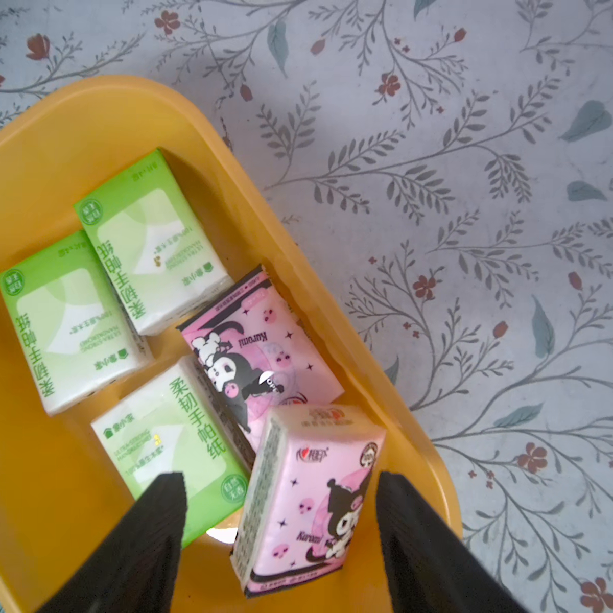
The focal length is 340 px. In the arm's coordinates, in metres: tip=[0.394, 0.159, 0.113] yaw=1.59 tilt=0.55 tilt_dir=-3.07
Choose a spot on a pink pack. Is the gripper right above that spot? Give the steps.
Pink pack: pixel (302, 499)
Spot straight below the gripper: (284, 454)
Offset right in the image ~ 0.008 m
Offset up in the image ~ -0.019 m
Image right, in the arm's axes = (cos(yaw), sin(yaw)) = (cos(1.59), sin(1.59)) = (-0.019, 1.000)
Image up, in the arm's axes = (-sin(yaw), cos(yaw)) = (-1.000, -0.019)
Move = offset right * image right + offset up * image up = 0.008 * (-0.019, 1.000) + (-0.019) * (-1.000, -0.019) = (0.019, 0.008) m
Goal = tip + move = (0.394, 0.159) + (0.019, 0.008) = (0.413, 0.167) m
Length of the move = sqrt(0.019**2 + 0.008**2) = 0.021 m
Lined up (within 0.02 m)? 0.021 >= 0.02, so no
